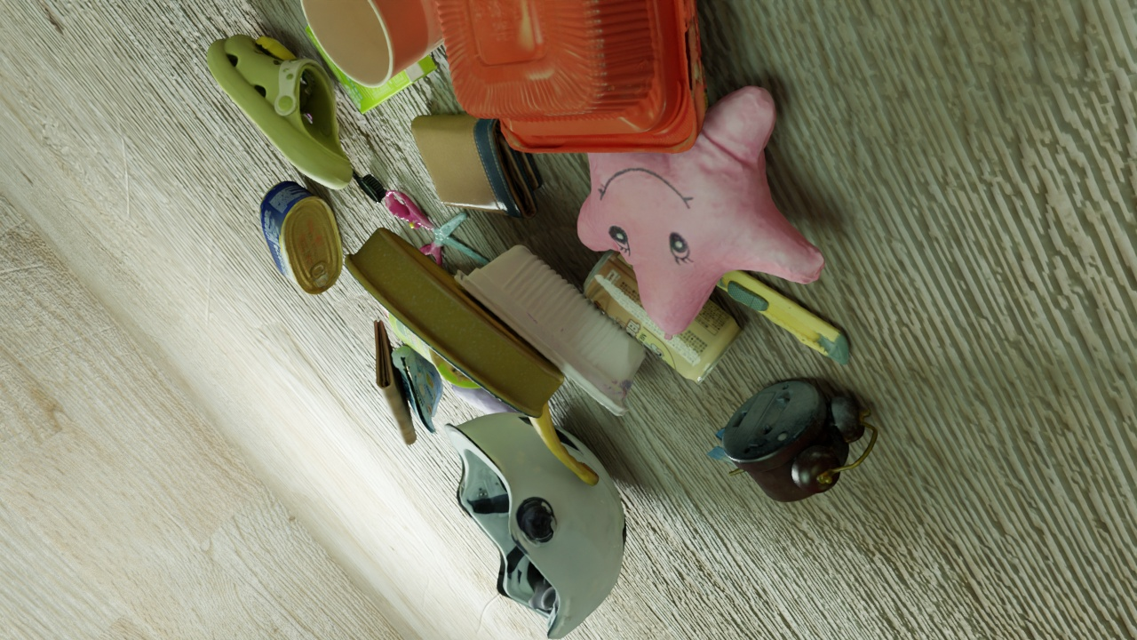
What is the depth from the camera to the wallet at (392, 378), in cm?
93.0
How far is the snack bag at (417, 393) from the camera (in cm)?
94.3
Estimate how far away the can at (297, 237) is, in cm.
96.5
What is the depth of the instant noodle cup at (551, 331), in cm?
68.9
